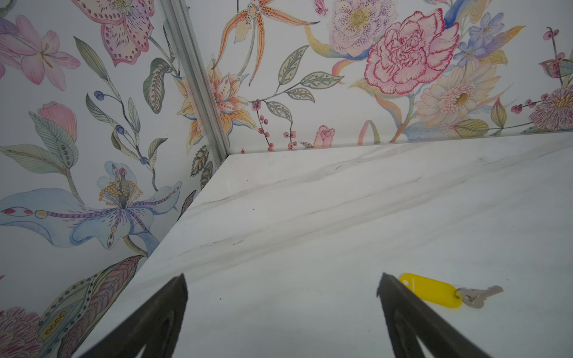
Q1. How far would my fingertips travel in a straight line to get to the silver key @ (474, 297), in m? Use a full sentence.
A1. The gap between the jaw tips and the silver key @ (474, 297) is about 0.202 meters.

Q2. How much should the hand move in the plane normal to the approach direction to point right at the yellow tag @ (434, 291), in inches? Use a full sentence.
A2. Aligning the claw with the yellow tag @ (434, 291) in the gripper's own frame takes 5.7 inches to the right and 3.6 inches down.

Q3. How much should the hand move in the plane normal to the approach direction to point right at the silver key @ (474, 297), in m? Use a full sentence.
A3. The sideways and vertical offset from the gripper's axis to the silver key @ (474, 297) is 0.175 meters to the right and 0.088 meters down.

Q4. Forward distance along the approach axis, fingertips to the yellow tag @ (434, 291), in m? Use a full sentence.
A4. The remaining forward travel before the fingers are even with the yellow tag @ (434, 291) is 0.061 meters.

